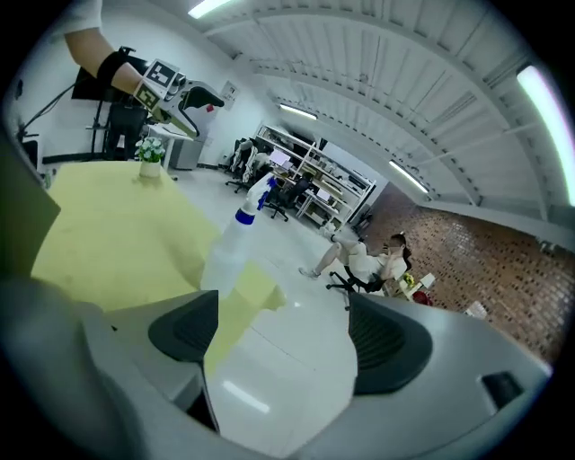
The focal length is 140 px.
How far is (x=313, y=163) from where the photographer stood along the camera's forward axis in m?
3.817

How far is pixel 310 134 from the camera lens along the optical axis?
178.02 inches

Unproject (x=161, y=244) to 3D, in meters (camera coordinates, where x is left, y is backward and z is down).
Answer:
(0.346, -0.307, 0.050)

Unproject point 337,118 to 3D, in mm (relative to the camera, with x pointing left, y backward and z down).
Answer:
(-1435, -2904, -2914)

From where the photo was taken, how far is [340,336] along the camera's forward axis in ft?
3.919

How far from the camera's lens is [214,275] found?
0.249 meters

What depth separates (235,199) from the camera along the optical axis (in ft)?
8.613

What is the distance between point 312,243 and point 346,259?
117.8cm

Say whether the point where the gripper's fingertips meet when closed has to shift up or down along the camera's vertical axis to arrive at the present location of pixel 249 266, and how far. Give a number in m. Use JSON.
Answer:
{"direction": "down", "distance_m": 0.082}

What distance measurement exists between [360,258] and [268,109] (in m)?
4.752

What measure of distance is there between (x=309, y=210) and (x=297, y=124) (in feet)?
9.780

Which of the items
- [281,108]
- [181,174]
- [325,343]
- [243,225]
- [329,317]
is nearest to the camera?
[243,225]

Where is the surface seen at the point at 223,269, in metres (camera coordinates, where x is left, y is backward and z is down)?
(0.116, -0.243, 0.082)

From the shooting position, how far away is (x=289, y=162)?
339.3cm

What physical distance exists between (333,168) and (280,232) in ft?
8.096

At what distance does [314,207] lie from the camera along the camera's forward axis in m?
3.981

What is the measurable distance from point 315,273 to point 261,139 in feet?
13.785

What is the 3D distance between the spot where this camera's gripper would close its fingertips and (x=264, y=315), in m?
1.194

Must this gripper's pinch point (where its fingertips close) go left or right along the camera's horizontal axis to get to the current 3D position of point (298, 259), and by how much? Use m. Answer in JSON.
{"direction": "right", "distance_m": 0.241}

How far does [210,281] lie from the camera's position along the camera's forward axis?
0.258 meters

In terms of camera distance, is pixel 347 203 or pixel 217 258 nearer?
pixel 217 258

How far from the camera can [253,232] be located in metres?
2.018

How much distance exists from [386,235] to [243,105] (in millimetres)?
5903

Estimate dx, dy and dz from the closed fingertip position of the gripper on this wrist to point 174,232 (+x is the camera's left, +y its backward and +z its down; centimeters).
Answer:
(34.2, -26.2, -3.7)

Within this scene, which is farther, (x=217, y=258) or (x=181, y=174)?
(x=181, y=174)

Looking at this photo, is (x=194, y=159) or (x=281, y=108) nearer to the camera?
(x=194, y=159)

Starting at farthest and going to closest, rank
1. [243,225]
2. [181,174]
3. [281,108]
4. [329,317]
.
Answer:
[281,108] > [181,174] > [329,317] > [243,225]
